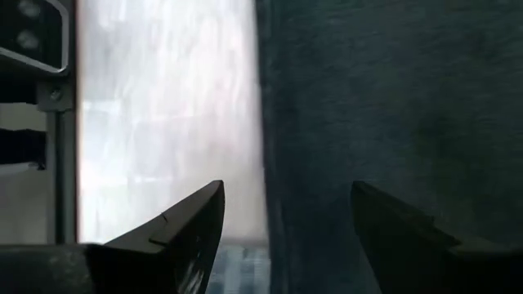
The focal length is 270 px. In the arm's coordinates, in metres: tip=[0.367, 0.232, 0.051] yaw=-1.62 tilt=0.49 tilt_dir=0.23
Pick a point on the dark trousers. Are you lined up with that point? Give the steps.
Dark trousers: at (392, 107)
Spot straight below the gripper: (291, 189)
Gap right in the image ≈ 0.055 m
Gap up in the image ≈ 0.044 m
Image right, in the arm's axes = (cos(yaw), sin(yaw)) = (cos(-1.62), sin(-1.62)) = (-0.049, -0.999)
Image up, in the arm's axes = (-sin(yaw), cos(yaw)) = (0.999, -0.049)
Move = gap right × image right + gap up × image up = 0.055 × (-0.049, -0.999) + 0.044 × (0.999, -0.049) = (0.041, -0.057) m
Goal = tip + move = (0.367, 0.232) + (0.041, -0.057) = (0.408, 0.175) m
Distance to move = √(0.041² + (-0.057)²) = 0.070 m
Lined up (within 0.02 m)? 0.070 ≥ 0.02, so no
